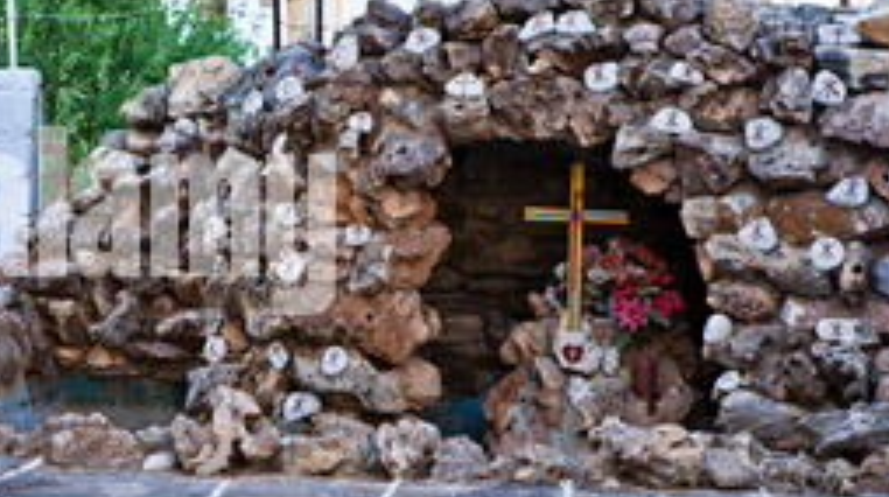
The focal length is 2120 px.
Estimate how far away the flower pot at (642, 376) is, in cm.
1032.0
